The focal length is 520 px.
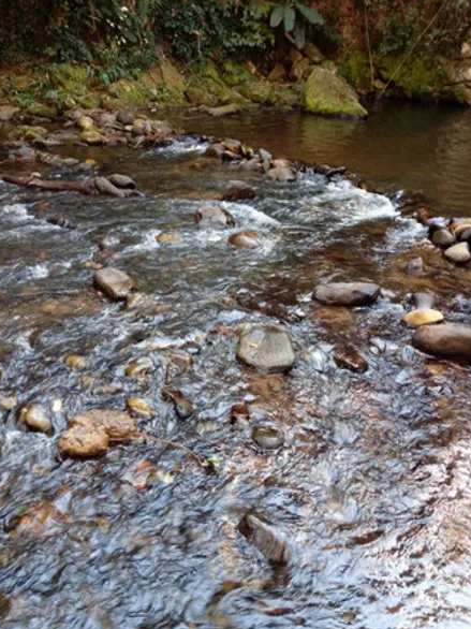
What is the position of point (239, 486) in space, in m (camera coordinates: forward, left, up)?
(2.34, -0.02, -0.78)

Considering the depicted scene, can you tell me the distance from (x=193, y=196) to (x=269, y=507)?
15.2ft

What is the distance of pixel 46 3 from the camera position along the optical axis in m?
10.6

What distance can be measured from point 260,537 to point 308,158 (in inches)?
285

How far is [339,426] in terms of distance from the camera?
2.73 meters

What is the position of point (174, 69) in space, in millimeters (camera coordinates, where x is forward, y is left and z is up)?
(13135, 1529, 6118)

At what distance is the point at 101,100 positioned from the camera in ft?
36.1

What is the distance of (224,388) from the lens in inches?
117

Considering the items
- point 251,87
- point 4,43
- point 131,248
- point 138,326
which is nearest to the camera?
point 138,326

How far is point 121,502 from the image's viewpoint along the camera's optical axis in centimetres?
222

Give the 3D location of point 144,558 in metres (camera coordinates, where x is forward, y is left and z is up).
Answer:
(2.00, 0.35, -0.95)

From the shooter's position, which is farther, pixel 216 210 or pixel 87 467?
pixel 216 210

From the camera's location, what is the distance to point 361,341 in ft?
11.4

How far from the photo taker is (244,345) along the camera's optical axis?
10.8ft

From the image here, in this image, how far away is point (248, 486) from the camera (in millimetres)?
2340

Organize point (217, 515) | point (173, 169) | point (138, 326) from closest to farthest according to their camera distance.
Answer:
1. point (217, 515)
2. point (138, 326)
3. point (173, 169)

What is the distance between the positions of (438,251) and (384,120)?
798 centimetres

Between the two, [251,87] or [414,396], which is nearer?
[414,396]

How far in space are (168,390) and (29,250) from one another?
2346 millimetres

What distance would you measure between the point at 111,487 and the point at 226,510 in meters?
0.52

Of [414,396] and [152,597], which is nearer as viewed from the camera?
[152,597]

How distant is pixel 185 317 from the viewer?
3658 mm

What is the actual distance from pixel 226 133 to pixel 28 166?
13.5ft
